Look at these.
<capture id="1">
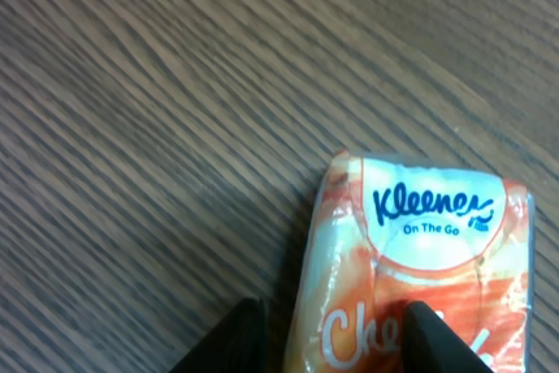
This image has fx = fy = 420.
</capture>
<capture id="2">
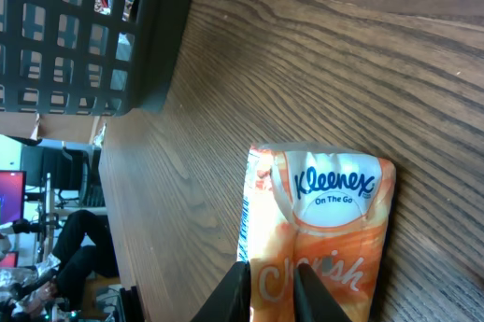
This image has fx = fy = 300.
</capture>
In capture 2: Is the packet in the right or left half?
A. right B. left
A.
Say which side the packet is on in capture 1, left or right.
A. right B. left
A.
